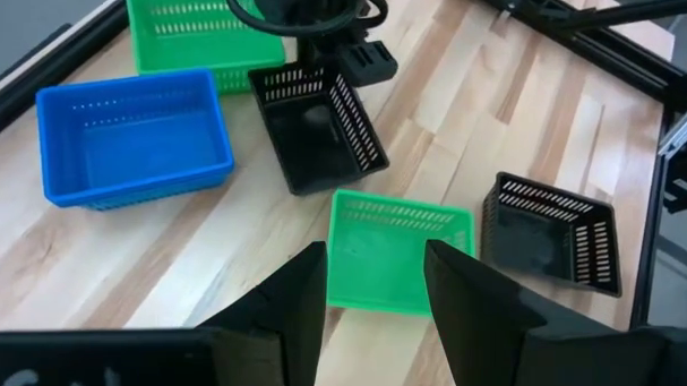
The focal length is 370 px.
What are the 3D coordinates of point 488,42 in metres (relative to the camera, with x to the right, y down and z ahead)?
(0.235, -0.244, 0.592)

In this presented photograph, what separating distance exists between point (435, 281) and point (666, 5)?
0.69m

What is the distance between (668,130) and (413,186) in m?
0.48

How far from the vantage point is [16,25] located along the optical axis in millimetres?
1389

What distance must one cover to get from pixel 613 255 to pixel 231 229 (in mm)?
447

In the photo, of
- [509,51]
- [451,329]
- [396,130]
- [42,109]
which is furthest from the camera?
[509,51]

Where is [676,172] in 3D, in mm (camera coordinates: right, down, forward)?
(570, -35, 624)

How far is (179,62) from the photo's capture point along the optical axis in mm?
451

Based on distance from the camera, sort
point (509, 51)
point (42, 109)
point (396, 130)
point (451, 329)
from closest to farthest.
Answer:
point (451, 329), point (42, 109), point (396, 130), point (509, 51)

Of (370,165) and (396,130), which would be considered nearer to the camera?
(370,165)

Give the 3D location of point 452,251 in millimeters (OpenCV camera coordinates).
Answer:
(28, 15, 95)

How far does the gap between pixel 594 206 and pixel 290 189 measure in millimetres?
379

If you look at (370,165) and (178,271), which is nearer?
(178,271)

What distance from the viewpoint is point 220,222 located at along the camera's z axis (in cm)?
39.4

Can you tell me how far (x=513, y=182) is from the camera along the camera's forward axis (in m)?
0.44

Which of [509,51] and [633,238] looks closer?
[633,238]

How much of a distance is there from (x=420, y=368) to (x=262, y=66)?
14.52 inches

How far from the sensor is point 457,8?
0.61m

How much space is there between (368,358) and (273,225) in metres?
0.17

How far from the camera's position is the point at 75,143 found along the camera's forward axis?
0.36 m

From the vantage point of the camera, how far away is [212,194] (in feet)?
1.32

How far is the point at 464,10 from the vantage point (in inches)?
24.00

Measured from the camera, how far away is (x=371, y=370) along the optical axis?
0.37 meters
